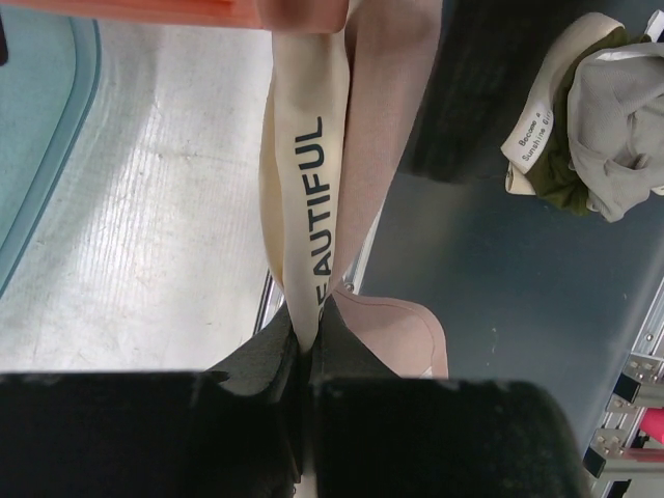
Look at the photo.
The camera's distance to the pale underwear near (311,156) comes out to 8.8 centimeters.
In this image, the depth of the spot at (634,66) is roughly 35.6 centimeters.
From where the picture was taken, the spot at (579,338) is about 51.4 centimeters away.
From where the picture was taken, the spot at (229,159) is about 33.9 centimeters away.
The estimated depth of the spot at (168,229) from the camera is 34.1 centimeters.
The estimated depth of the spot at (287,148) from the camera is 8.6 centimeters.
